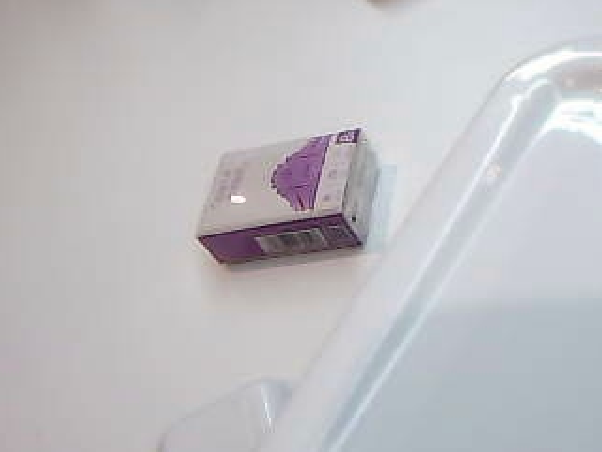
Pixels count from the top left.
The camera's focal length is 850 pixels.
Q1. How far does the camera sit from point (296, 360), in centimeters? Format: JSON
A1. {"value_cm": 35.4}

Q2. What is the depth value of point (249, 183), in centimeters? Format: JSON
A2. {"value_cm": 40.0}

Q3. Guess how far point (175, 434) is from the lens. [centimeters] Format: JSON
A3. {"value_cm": 32.9}

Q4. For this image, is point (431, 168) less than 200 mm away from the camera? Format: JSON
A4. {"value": false}

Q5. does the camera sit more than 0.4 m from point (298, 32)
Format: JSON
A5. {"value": true}

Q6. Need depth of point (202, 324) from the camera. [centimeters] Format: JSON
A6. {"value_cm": 39.2}

